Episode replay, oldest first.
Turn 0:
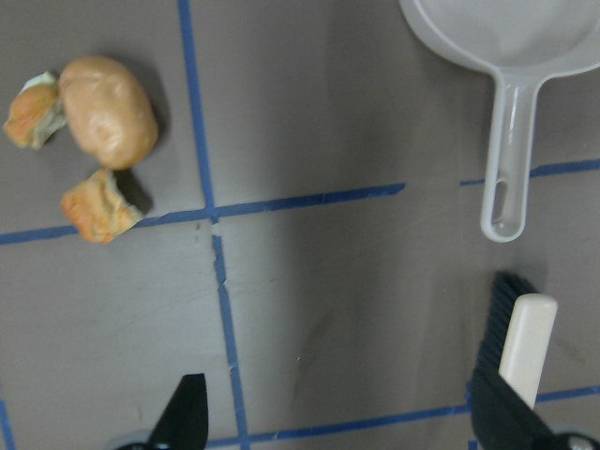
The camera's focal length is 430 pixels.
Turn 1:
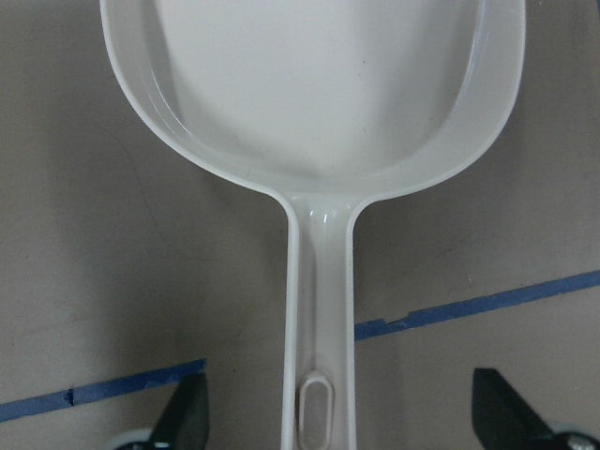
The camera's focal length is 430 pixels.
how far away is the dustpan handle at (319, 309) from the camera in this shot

approximately 19.7 centimeters

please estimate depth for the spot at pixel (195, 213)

approximately 25.5 centimeters

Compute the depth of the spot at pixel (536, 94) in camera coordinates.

approximately 27.9 centimeters

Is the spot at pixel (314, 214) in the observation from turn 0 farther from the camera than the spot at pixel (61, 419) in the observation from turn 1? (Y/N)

Y

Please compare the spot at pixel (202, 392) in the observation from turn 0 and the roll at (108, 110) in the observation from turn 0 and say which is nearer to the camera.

the spot at pixel (202, 392) in the observation from turn 0

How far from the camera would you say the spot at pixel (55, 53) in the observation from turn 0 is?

approximately 38.1 centimeters

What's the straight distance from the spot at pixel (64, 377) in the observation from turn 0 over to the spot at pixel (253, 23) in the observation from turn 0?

approximately 38.8 centimeters

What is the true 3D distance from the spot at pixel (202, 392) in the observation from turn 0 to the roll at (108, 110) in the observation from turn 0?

approximately 27.7 centimeters

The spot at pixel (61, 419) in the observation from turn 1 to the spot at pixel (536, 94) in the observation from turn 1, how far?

approximately 35.0 centimeters

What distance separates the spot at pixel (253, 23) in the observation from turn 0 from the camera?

approximately 38.1 centimeters

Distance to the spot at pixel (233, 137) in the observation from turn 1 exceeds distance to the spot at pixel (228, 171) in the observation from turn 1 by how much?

approximately 4.7 centimeters

